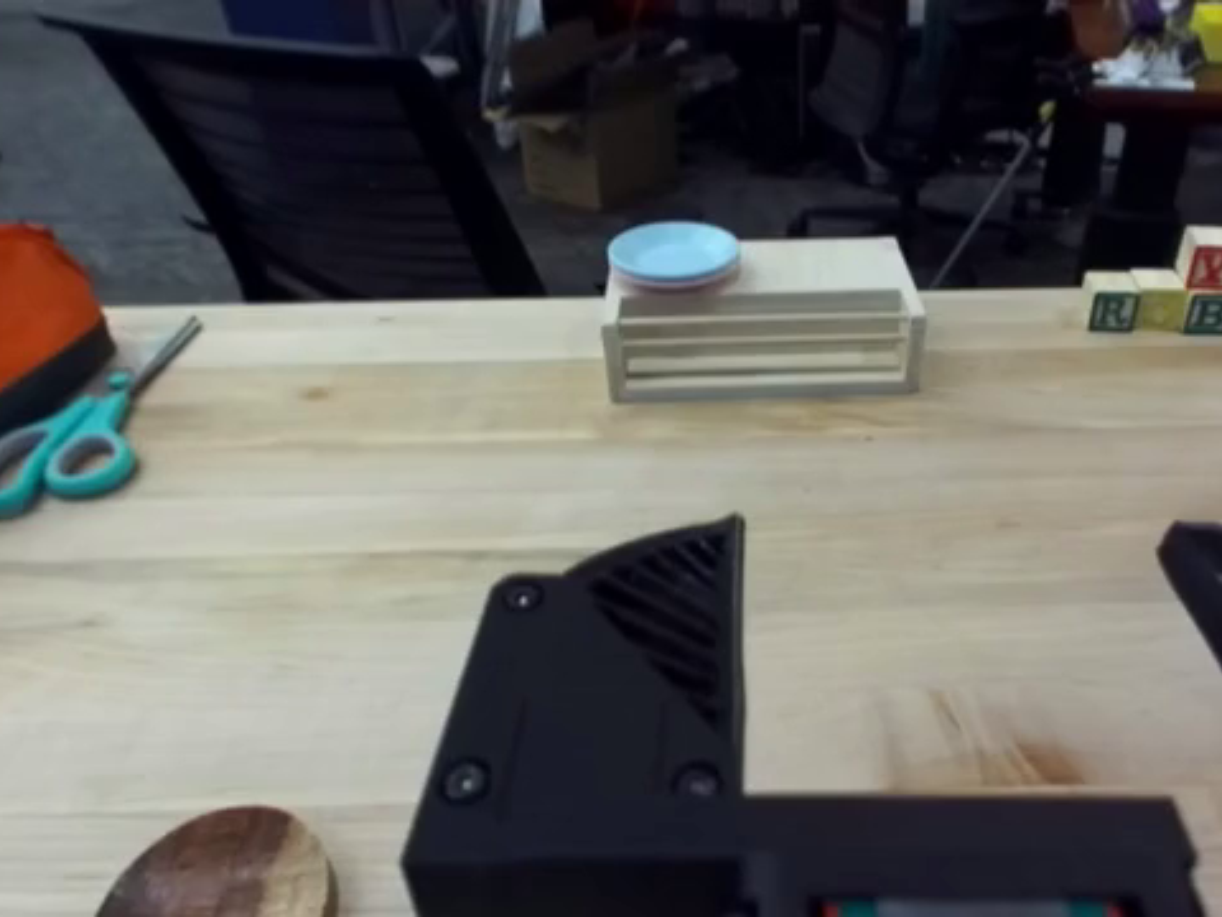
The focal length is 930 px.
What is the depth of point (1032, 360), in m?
0.584
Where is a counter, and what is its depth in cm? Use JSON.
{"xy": [1011, 510], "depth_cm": 46.5}
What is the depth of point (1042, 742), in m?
0.353
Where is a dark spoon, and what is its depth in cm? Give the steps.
Position in the image: (217, 864)
Opposite edges: (136, 860), (329, 860)
Apparent span = 329 - 136 = 193 px
Physical span ~ 6.2 cm
Distance = focal length * physical span / apparent span = 930 * 6.2 / 193 = 29.9 cm
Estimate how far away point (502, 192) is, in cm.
331.8
